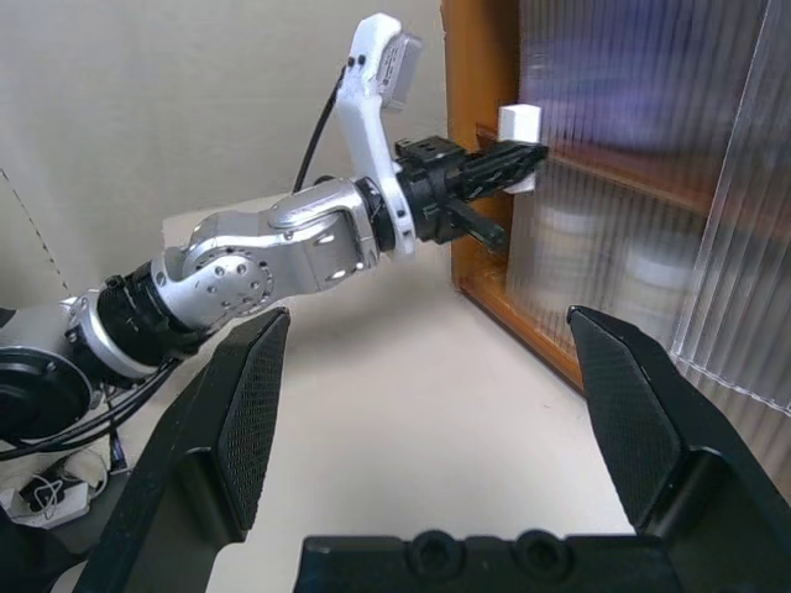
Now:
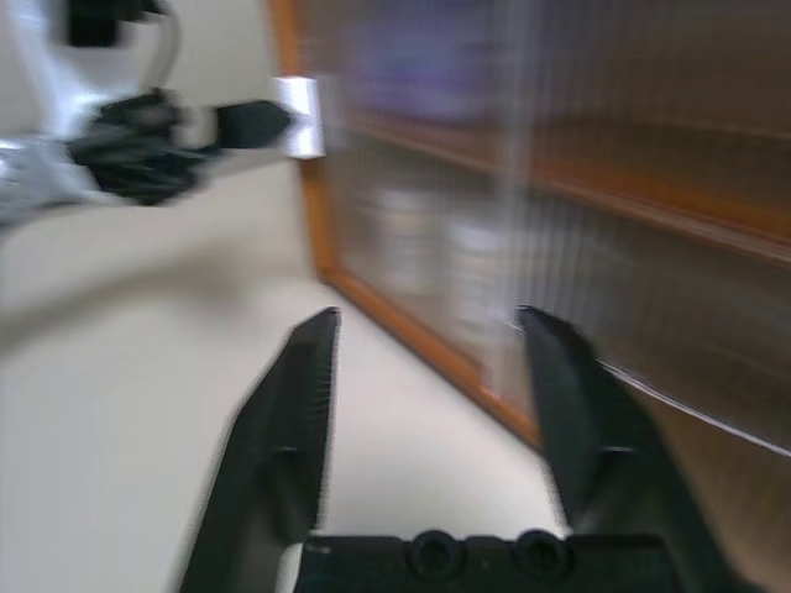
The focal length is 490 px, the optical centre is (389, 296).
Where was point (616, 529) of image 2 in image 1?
on the gripper
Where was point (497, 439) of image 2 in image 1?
hidden
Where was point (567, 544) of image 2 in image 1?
on the gripper
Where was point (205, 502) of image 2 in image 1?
on the gripper
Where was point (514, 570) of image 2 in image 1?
on the gripper
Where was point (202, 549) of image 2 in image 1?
on the gripper
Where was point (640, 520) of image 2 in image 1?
on the gripper
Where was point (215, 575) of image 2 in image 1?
on the gripper
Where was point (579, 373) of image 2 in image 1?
on the gripper
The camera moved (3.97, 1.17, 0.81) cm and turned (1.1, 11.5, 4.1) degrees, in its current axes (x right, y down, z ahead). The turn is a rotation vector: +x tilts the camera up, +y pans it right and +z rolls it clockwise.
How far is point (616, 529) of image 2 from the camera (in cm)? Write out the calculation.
Match in image 1: it moves with the camera, so can't triangulate
Depth by eye ≈ 7.5 cm
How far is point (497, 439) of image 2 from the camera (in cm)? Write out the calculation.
Match in image 1: hidden, so can't triangulate
Depth by eye ≈ 29.8 cm
